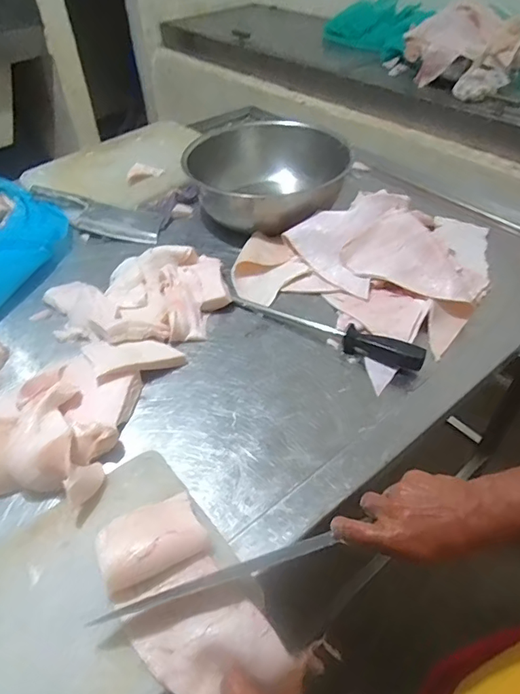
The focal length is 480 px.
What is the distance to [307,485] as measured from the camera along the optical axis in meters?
0.56

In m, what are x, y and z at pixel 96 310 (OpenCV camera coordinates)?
(-0.260, -0.058, 0.761)

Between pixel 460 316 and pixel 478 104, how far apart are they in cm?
97.7

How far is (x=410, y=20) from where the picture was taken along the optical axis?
155.7 centimetres

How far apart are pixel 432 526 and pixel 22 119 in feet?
8.29

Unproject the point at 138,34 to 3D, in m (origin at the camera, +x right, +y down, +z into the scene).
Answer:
(-0.582, -1.493, 2.280)

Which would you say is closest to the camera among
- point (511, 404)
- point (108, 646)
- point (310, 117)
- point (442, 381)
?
point (108, 646)

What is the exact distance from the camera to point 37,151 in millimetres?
2355

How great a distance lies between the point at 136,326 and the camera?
715 mm

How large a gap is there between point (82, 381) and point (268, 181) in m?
0.67

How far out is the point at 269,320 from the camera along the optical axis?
2.580ft

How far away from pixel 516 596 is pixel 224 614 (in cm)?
124.1

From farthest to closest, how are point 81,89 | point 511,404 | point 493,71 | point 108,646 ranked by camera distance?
point 81,89 > point 511,404 > point 493,71 > point 108,646

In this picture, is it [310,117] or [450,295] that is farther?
[310,117]

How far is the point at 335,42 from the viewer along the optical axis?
190.7 cm

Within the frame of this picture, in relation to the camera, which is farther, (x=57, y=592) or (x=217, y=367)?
(x=217, y=367)

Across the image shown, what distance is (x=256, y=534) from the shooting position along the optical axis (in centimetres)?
52.2

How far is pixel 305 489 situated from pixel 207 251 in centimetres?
51.8

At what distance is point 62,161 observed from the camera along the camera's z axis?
1.15m

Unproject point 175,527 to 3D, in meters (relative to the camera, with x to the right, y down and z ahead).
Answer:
(-0.086, 0.183, 0.485)

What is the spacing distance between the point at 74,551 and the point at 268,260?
550 millimetres

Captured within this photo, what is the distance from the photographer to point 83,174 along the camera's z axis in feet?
3.72
